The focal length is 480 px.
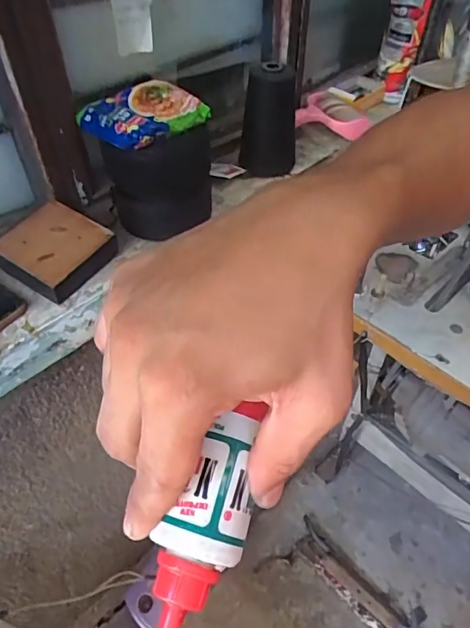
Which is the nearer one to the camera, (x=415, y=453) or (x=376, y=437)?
(x=415, y=453)

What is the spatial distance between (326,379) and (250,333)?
0.113 feet

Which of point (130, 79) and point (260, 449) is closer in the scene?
point (260, 449)

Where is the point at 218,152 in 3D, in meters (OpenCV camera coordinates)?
(-0.026, -0.252, 0.744)

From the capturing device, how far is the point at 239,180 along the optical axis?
68.7cm

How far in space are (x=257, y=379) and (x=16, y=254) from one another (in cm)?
46.2

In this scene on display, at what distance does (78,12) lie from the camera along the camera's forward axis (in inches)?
22.07

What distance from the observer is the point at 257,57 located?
0.759m

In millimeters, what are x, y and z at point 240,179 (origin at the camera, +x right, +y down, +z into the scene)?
(8, -194, 690)

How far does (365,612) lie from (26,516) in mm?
891

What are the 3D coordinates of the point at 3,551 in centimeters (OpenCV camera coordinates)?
(-37.4, 38.2, 77.1)

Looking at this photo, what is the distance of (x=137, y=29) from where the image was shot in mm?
580

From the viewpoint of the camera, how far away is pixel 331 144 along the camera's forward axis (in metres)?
0.780

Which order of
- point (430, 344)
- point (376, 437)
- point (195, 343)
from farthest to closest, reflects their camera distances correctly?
point (376, 437)
point (430, 344)
point (195, 343)

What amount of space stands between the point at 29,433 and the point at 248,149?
0.564 m

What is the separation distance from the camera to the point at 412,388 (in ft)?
3.133

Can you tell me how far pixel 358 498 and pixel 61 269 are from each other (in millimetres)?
1201

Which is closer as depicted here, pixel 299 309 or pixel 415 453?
pixel 299 309

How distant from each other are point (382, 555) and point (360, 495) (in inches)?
6.50

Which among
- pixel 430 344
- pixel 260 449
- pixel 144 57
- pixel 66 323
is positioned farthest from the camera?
pixel 430 344

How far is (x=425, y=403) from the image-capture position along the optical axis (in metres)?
0.915

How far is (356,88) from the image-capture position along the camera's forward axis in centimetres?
87.1

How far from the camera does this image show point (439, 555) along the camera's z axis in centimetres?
131.1
